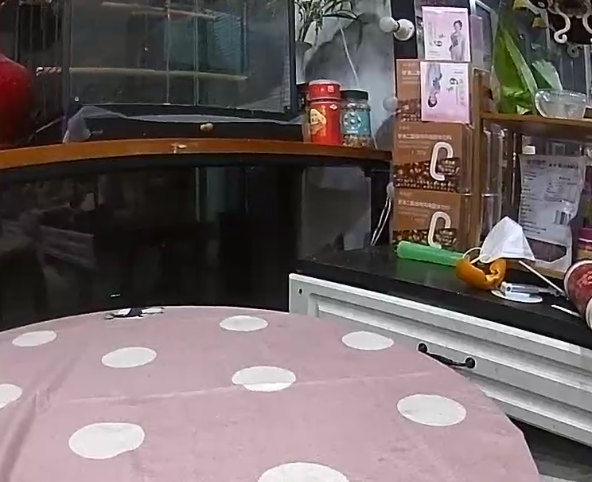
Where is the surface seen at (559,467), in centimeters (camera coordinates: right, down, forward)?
(47.3, 36.1, 69.8)

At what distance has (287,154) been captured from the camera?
1055 millimetres

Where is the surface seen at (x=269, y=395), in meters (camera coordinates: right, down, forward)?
(-0.027, 0.158, 0.486)

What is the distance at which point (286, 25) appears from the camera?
46.62 inches

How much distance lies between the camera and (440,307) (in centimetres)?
81.6

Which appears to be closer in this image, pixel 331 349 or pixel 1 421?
pixel 1 421

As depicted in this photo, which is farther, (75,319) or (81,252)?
(81,252)

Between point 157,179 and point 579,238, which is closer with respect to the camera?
point 579,238

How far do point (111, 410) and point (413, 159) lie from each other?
2.936 ft

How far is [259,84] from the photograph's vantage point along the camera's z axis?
1214mm

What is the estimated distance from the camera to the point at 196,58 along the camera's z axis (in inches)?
41.45

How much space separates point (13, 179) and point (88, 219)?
1.34 m

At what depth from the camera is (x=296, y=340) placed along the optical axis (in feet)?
2.14

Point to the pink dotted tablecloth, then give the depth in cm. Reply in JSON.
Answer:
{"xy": [194, 430], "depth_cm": 41.0}

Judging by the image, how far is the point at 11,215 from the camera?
1.87 m

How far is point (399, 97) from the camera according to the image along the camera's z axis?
1.12 meters

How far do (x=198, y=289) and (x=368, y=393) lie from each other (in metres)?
1.29

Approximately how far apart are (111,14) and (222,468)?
2.951 ft
